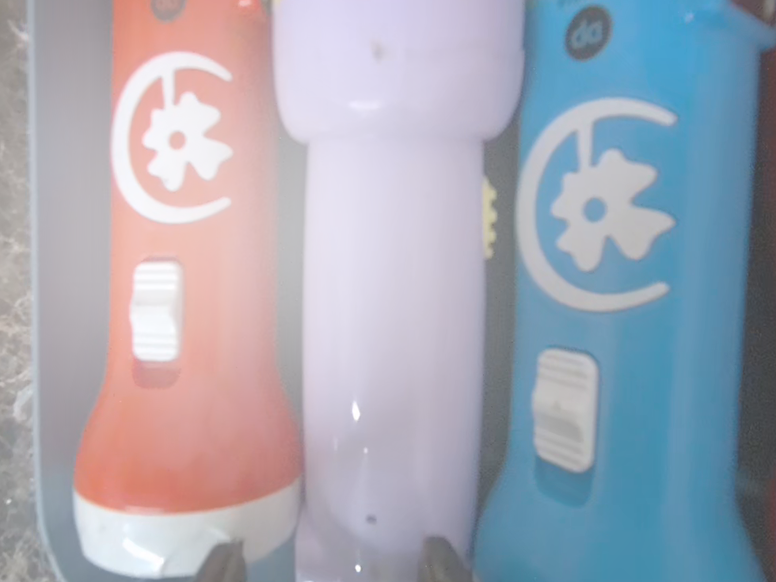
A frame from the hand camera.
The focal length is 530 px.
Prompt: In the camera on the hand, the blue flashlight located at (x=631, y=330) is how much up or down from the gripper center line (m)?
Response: up: 0.042 m

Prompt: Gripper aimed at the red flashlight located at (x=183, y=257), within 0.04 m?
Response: nope

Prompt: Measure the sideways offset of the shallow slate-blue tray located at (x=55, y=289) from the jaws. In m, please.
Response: left: 0.057 m

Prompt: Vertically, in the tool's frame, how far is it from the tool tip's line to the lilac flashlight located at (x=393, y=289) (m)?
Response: up: 0.042 m

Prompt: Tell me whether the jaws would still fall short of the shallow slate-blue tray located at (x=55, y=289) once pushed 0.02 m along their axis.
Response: yep

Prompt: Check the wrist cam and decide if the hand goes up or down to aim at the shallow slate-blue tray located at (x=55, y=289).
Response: up

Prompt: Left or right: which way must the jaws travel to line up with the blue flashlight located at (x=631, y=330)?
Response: right

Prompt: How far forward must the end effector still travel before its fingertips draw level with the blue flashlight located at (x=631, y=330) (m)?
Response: approx. 0.008 m

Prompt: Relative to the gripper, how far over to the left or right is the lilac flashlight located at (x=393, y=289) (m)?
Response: right: 0.011 m

